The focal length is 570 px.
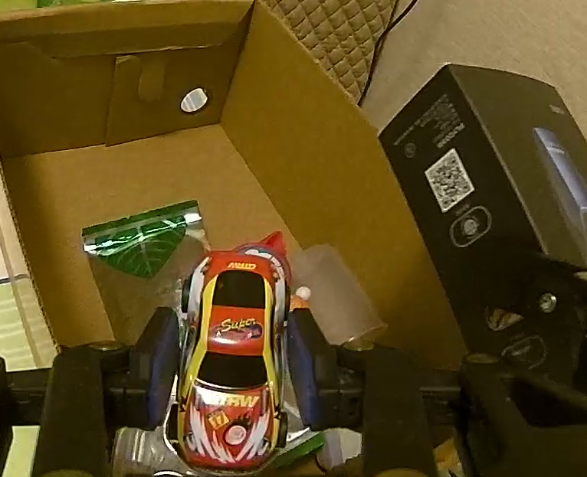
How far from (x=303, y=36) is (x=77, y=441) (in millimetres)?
845

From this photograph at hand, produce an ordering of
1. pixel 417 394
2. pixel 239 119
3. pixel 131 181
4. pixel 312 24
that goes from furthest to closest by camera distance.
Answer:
pixel 312 24 > pixel 239 119 > pixel 131 181 > pixel 417 394

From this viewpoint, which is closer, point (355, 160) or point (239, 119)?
point (355, 160)

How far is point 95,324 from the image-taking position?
0.344m

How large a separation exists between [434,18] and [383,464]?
90.1 centimetres

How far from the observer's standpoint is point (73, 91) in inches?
14.89

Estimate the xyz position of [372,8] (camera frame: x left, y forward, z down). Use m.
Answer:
(-0.132, 0.864, -0.368)

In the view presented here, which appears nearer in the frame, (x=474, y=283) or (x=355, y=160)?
(x=474, y=283)

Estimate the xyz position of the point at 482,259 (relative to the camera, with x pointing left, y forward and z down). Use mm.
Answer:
(-60, 174, 7)

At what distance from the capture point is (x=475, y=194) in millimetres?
177

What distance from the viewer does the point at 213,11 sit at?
1.271 feet

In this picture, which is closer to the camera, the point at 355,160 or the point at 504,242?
the point at 504,242

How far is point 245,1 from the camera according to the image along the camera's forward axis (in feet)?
1.300

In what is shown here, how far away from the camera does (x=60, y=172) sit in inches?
15.93

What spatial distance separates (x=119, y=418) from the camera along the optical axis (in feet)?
0.339

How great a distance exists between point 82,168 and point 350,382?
362 millimetres

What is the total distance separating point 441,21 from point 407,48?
0.090 metres

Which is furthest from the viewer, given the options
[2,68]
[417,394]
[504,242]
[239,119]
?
[239,119]

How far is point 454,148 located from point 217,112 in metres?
0.331

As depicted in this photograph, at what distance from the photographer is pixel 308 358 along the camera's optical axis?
0.399ft

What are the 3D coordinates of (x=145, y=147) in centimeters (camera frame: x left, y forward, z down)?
(12.1, 45.2, -7.4)

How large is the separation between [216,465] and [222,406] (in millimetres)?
16

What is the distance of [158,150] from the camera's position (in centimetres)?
45.3
